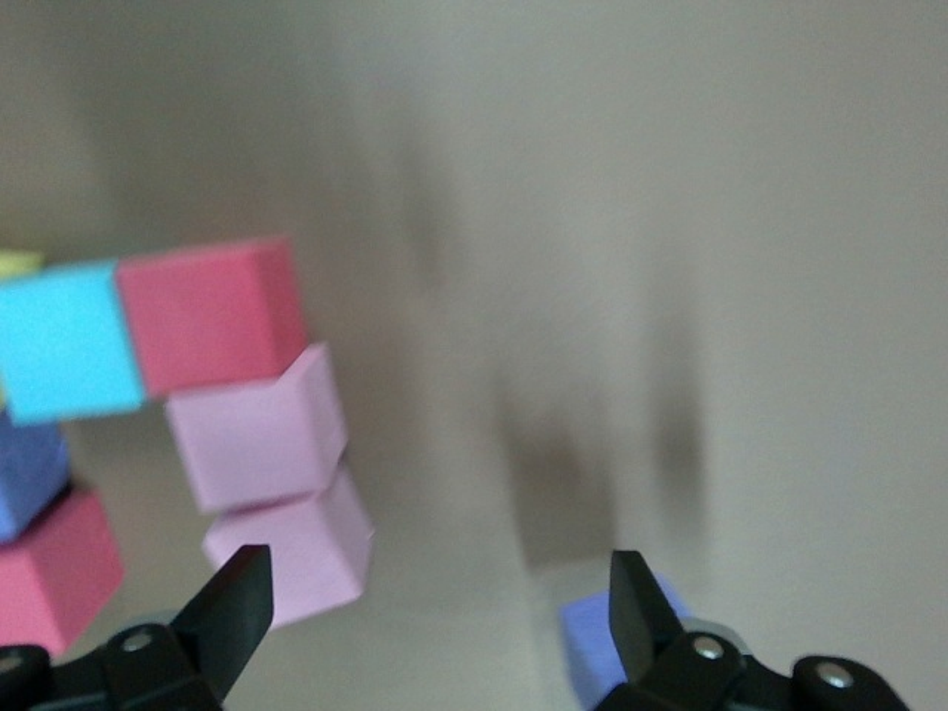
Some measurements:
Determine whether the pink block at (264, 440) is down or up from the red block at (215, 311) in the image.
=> down
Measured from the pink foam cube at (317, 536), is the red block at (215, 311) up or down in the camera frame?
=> up
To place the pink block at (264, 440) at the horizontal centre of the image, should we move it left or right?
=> right
